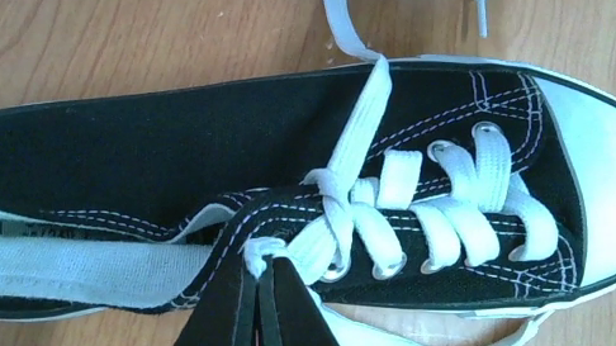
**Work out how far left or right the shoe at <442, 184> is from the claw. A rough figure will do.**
Right by 5 cm

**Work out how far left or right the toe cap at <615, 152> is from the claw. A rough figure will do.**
Right by 12 cm

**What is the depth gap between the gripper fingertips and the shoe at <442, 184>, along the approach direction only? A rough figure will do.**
5 cm

